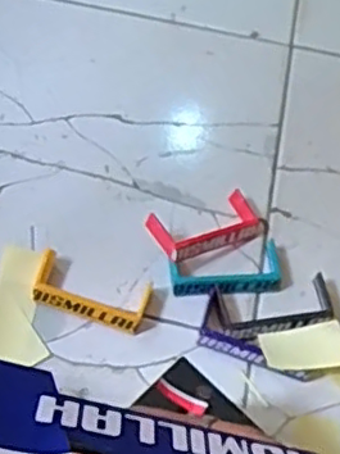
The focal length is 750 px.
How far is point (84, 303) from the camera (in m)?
0.71
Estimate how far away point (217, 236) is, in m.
0.75
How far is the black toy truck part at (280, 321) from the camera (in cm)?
71.9
